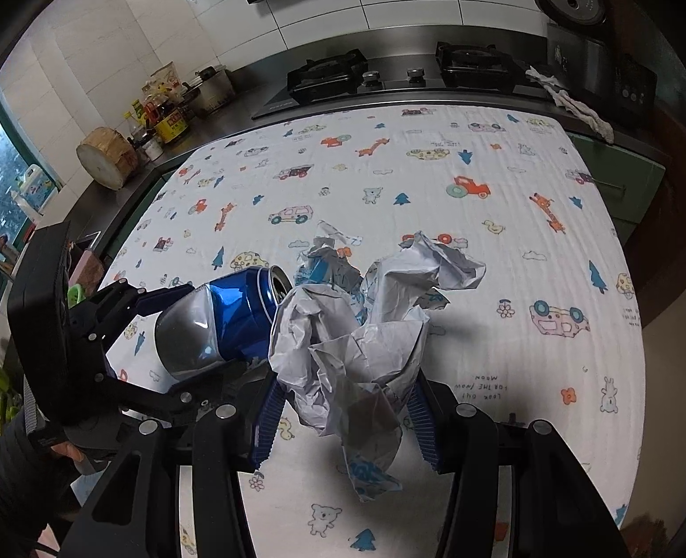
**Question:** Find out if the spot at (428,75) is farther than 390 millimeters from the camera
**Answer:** Yes.

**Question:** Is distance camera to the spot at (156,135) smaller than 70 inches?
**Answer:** Yes.

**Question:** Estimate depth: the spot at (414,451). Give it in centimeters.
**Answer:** 13.9 centimeters.

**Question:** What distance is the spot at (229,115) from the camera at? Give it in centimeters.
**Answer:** 75.3 centimeters.

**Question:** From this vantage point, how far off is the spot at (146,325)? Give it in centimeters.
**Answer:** 27.1 centimeters.

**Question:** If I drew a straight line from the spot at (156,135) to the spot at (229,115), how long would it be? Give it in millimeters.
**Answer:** 336 millimeters.

